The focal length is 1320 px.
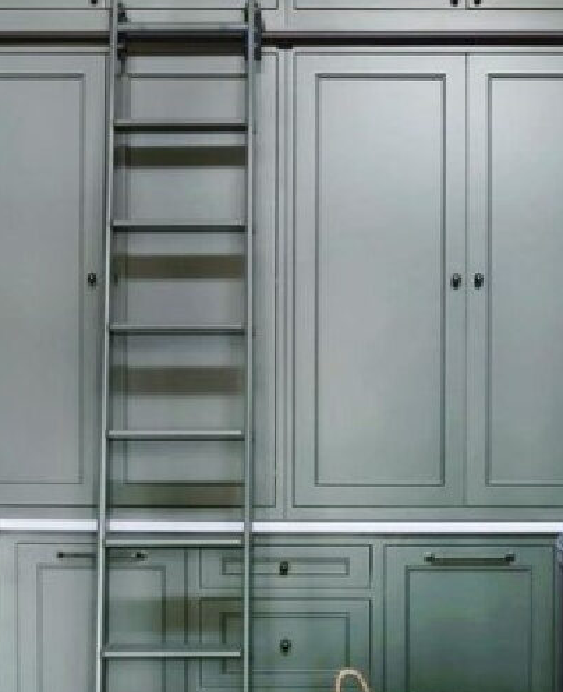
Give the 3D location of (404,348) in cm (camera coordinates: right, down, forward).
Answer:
(34, 1, 361)

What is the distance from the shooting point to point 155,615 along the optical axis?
3.55m

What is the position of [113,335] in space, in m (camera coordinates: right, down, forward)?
(-0.46, -0.03, 3.65)

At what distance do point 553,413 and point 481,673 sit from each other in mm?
725

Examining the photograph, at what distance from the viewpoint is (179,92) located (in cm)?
371

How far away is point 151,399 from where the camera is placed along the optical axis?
12.0 ft

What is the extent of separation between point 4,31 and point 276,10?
29.4 inches

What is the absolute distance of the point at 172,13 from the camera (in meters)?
3.67

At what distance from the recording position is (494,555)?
3505 millimetres

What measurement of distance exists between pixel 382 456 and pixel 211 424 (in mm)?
479

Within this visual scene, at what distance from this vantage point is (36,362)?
3670 mm

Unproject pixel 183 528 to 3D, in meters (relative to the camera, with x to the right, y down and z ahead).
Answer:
(-0.26, 0.48, 3.50)

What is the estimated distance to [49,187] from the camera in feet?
12.1

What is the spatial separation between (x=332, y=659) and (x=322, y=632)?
8 centimetres

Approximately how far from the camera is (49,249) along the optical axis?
369 cm

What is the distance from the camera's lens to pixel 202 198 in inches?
145

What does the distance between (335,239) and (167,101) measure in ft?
1.99

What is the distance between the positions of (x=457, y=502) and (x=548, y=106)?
3.64 ft
